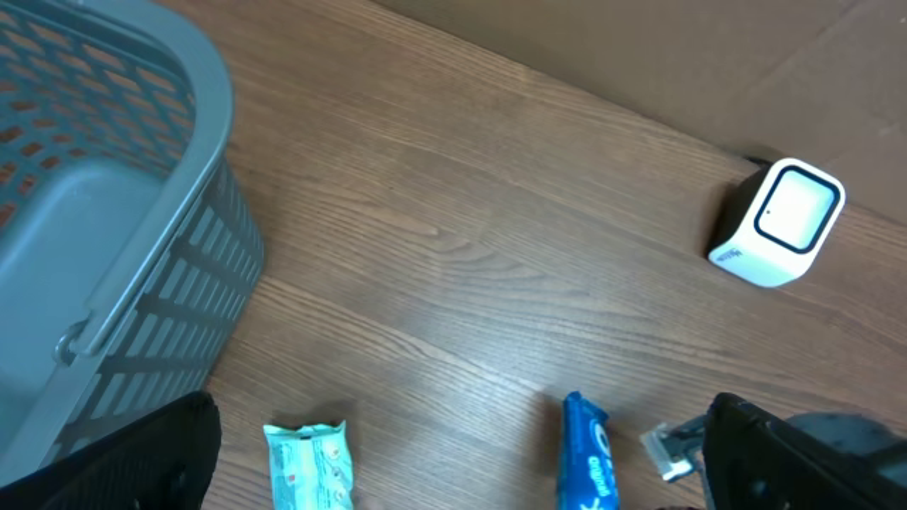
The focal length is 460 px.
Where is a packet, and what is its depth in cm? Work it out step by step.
Position in the image: (591, 454)
Edges: (560, 450), (610, 450)
Size in the image = 610 - 560 = 50 px
True size ~ 4.3 cm
Distance from the camera = focal length * true size / size in the image = 460 * 4.3 / 50 = 39.6 cm
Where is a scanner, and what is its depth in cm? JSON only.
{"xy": [778, 224], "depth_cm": 50.1}
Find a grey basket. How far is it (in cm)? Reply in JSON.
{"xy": [85, 213], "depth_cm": 46.9}
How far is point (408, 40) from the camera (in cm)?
58.6
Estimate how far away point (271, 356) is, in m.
0.460
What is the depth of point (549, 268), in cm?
52.6
